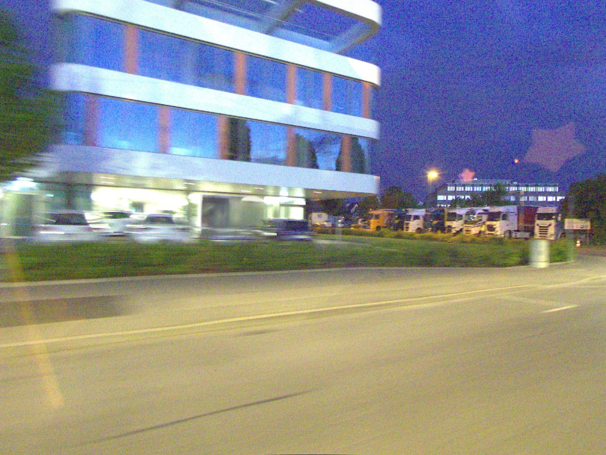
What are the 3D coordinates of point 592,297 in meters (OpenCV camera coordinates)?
(6.96, 1.62, 8.72)

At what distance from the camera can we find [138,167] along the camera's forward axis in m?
18.2

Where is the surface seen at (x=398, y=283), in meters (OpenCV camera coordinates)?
(2.67, 1.48, 10.29)

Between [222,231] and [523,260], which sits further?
[523,260]

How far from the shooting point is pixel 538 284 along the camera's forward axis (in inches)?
427

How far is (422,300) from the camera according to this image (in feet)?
27.6

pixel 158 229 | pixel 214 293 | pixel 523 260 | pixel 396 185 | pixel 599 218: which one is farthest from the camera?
pixel 396 185

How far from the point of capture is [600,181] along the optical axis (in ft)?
110

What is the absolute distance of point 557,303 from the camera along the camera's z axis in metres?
8.06

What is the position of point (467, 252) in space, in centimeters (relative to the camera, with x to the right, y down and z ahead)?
(667, 96, 1486)

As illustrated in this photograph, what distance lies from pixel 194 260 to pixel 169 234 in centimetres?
276

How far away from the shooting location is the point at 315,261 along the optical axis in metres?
12.8

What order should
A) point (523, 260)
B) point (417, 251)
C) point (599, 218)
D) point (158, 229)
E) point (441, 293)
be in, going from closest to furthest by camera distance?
point (441, 293), point (158, 229), point (417, 251), point (523, 260), point (599, 218)

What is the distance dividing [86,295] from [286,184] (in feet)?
48.3

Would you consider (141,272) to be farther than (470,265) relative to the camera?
No

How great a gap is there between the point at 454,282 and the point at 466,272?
2.48 m

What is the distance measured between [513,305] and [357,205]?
216ft

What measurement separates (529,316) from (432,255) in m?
7.57

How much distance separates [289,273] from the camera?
11472 millimetres

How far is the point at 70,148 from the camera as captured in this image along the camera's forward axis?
1713cm

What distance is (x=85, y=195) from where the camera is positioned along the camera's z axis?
2727 cm

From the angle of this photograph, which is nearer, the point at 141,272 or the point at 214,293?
the point at 214,293

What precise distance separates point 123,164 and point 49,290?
11.0m
